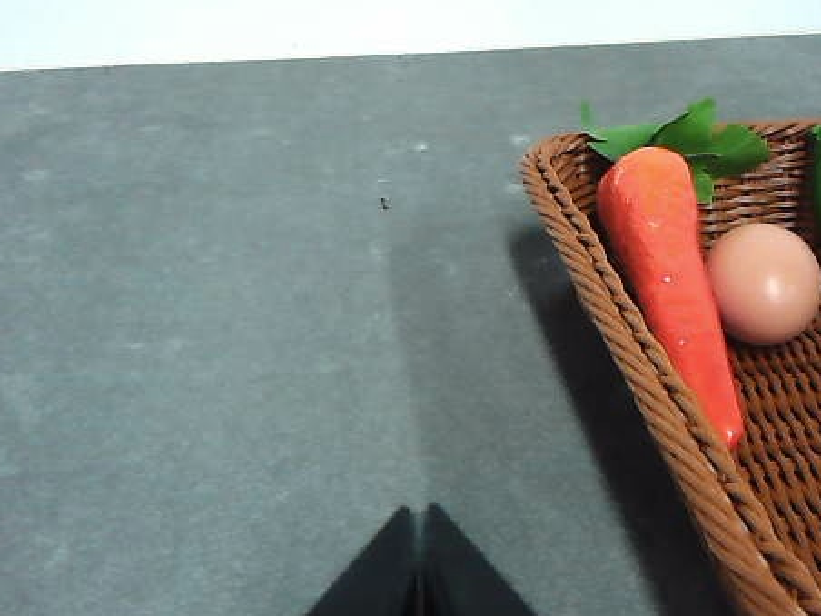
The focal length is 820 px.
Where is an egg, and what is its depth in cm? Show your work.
Position in the image: (763, 269)
Opposite edges: (749, 225), (784, 339)
Size in pixels = √((784 − 749)² + (339 − 225)²) = 119 px
Physical size ≈ 5.0 cm
Depth = focal length × physical size ÷ size in pixels = 820 × 5.0 ÷ 119 = 34.5 cm
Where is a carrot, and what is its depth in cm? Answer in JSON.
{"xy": [647, 202], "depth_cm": 33.4}
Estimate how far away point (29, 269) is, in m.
0.42
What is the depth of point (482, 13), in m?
0.71
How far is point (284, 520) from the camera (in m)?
0.28
